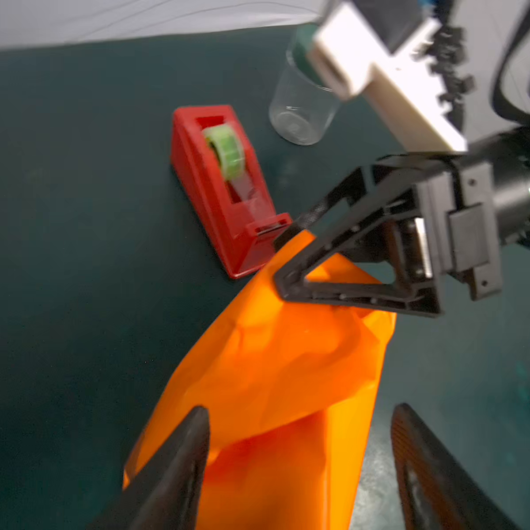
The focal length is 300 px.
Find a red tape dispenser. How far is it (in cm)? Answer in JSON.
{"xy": [221, 183], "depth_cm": 26.7}
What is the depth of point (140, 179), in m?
0.305
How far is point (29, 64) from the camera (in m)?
0.318
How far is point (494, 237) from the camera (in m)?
0.139
